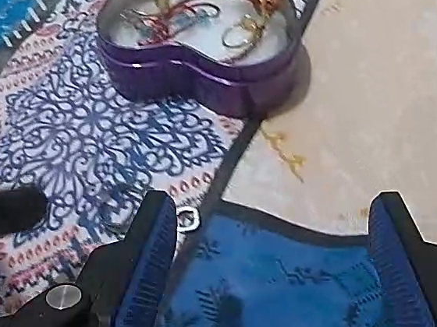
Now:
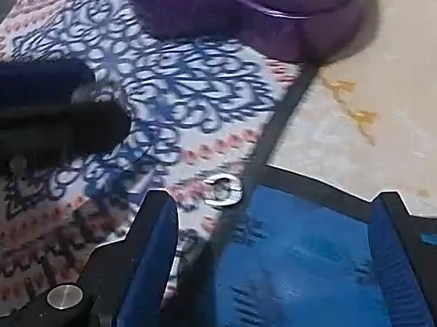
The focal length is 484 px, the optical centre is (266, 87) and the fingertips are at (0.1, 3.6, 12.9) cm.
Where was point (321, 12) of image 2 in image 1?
[262, 78]
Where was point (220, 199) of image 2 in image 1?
[184, 226]
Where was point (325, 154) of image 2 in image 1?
[265, 190]
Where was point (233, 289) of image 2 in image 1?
[198, 292]
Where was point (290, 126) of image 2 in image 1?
[237, 169]
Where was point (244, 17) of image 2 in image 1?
[200, 83]
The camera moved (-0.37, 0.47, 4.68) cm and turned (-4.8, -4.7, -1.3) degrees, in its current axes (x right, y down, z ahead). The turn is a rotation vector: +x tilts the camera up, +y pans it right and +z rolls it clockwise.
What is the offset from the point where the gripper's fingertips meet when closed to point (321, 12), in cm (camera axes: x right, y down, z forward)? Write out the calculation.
In image 1: (262, 78)
Lens distortion: small
With the camera's turn undone = (262, 78) rotated by (4.8, 4.7, 1.3) degrees = (303, 38)
Shift in y = 38 - 12 = 26 px
Pixels from centre = 38 - 87 = -49 px
Depth = (focal length * move down - pixels from centre * move ahead) / shift = (484 * 0.47 - (-49) * 4.68) / 26 = (227.48 - (-229.32)) / 26 = 456.8 / 26 = 17.6 cm
Right of the camera = (x - centre x) * depth / focal length = (321 - 266) * 17.6 / 484 = 2.0 cm
Down from the camera = (y - centre y) * depth / focal length = (12 - 87) * 17.6 / 484 = -2.7 cm
Offset = (right, down, depth) - fingertips = (2.0, -2.7, 17.6) - (0.1, 3.6, 12.9) = (1.9, -6.3, 4.7) cm
Is that point where the fingertips would close? no
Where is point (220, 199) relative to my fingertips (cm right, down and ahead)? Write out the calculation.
In image 1: (184, 226)
Lens distortion: too large to triangulate
Estimated depth ~ 14.3 cm
Right of the camera = (x - centre x) * depth / focal length = (220 - 266) * 14.3 / 484 = -1.4 cm
Down from the camera = (y - centre y) * depth / focal length = (199 - 87) * 14.3 / 484 = 3.3 cm
Offset = (right, down, depth) - fingertips = (-1.4, 3.3, 14.3) - (0.1, 3.6, 12.9) = (-1.5, -0.3, 1.4) cm
Is that point where the fingertips would close? maybe
